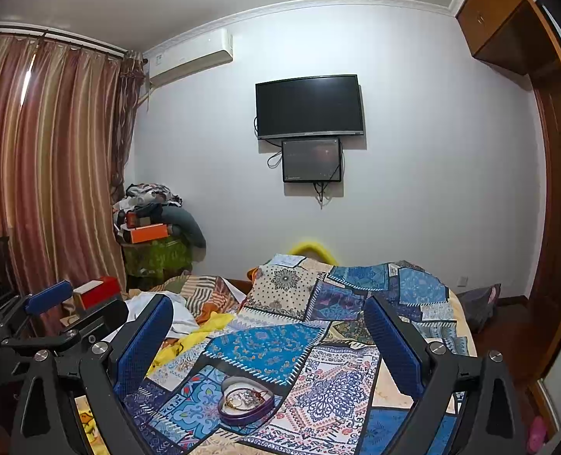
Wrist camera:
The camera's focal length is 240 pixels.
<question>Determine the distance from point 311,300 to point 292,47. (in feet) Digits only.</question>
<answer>5.7</answer>
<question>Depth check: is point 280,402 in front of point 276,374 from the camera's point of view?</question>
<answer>yes</answer>
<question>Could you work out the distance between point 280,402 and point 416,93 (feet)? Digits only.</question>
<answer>6.0</answer>
